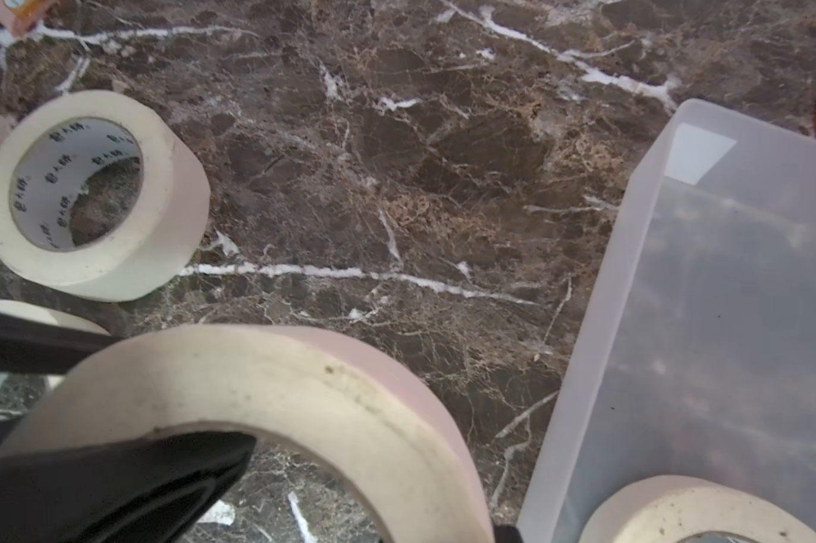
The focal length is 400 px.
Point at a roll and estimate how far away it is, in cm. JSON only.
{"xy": [90, 129], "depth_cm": 24.6}
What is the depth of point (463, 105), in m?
0.27
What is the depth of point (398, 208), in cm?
25.4
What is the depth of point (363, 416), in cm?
7.4
